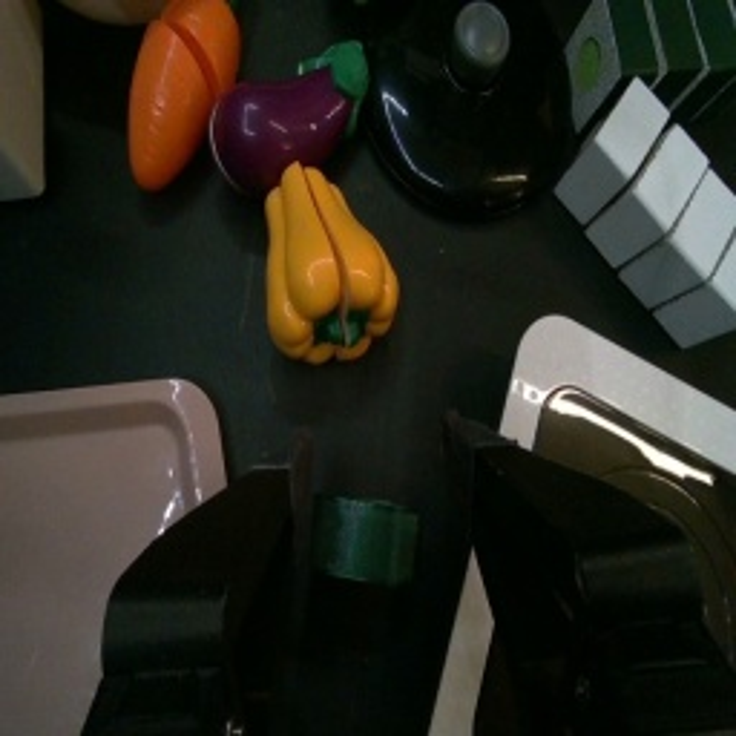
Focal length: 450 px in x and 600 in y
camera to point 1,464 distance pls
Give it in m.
0.178 m

